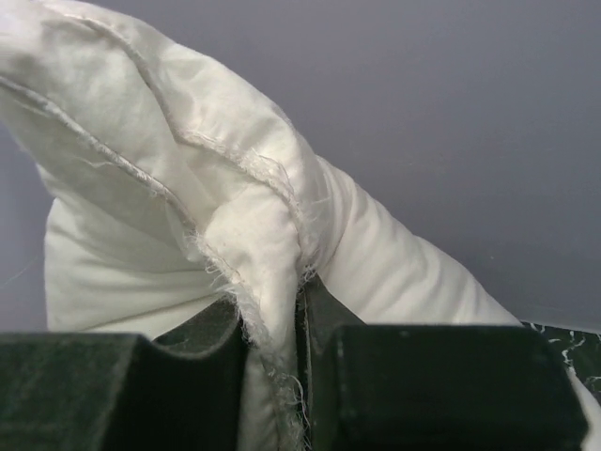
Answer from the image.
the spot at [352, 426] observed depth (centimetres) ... 3.4
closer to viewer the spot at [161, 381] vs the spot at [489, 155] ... spot at [161, 381]
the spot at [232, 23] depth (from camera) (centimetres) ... 44.6
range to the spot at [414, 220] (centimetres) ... 52.3
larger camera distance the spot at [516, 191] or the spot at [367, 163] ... spot at [367, 163]
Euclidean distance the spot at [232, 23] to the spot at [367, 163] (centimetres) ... 24.0
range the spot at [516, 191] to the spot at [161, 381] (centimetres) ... 45.7
